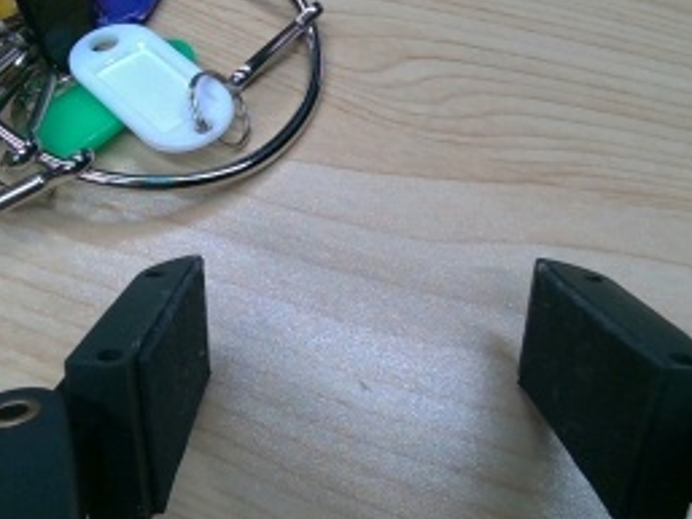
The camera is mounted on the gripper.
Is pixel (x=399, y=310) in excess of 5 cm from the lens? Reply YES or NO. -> YES.
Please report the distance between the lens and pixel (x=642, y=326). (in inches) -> 2.9 in.
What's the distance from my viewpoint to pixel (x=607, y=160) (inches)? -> 5.4 in.
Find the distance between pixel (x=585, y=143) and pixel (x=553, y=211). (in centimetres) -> 2.2 cm.
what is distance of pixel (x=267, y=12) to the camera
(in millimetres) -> 159 mm.
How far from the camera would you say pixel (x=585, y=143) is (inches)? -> 5.5 in.
